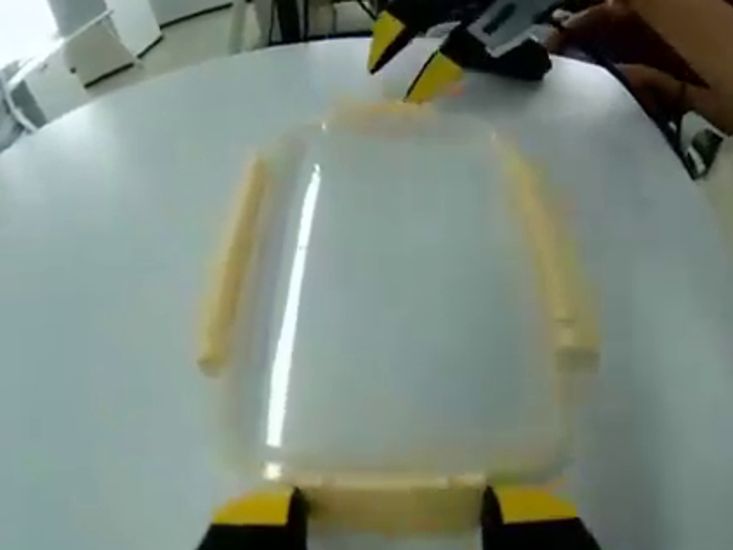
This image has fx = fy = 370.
Question: What is the distance between the point at (105, 165) and the point at (466, 361), measured point to point?
Options: 12.2 in | 19.6 in
Answer: 12.2 in

Question: how far away is the point at (452, 422) from the camera in this shot
Options: 1.1 in | 2.3 in | 4.8 in
Answer: 4.8 in

Question: Is the point at (355, 148) nearer to the point the photo was taken from than the point at (676, 464)?
Options: No | Yes
Answer: No

Question: What depth would a depth sensor at the camera report for the point at (383, 316)?
Options: 5.8 in | 3.3 in
Answer: 5.8 in

Question: distance from camera to the point at (601, 413)?
Options: 14.9 in | 26.8 in | 4.6 in | 8.3 in
Answer: 4.6 in

Question: Give me the direct distance from the point at (355, 148) to the point at (452, 422).
Options: 6.3 in | 3.9 in
Answer: 6.3 in

